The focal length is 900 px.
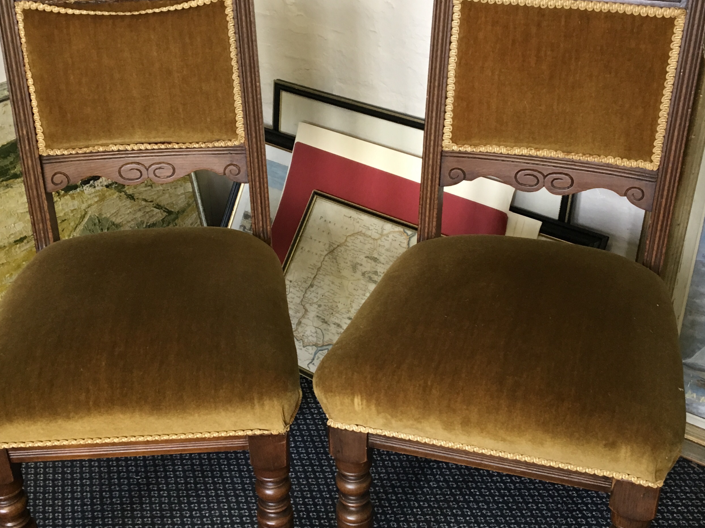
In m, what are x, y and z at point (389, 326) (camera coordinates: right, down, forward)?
(0.06, 0.10, 1.45)

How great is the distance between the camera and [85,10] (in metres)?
1.61

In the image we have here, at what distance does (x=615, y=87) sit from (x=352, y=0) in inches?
31.1

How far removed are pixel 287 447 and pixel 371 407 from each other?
0.56 feet

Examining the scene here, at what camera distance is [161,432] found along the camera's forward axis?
1398 millimetres

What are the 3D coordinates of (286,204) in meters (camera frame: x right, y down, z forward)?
(-0.17, -0.15, 2.32)

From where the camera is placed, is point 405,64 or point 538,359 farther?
point 405,64

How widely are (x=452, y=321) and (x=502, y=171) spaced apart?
14.5 inches

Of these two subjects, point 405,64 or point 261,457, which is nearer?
point 261,457

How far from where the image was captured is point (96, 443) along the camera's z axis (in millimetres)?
1446

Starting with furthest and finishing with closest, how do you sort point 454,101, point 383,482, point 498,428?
point 383,482, point 454,101, point 498,428

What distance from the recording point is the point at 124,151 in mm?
1721

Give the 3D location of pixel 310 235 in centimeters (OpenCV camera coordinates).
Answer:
(-10, -7, 226)

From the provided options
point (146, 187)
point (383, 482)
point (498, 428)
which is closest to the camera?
point (498, 428)

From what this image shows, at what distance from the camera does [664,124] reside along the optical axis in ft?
5.04

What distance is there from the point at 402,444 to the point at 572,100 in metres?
0.66

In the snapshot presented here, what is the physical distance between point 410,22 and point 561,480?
111 centimetres

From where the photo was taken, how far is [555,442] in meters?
1.30

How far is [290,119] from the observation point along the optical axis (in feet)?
7.74

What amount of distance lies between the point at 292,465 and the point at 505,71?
0.99 metres

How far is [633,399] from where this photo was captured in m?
1.30

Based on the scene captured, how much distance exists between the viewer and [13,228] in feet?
6.87

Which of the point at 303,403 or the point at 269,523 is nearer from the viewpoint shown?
the point at 269,523
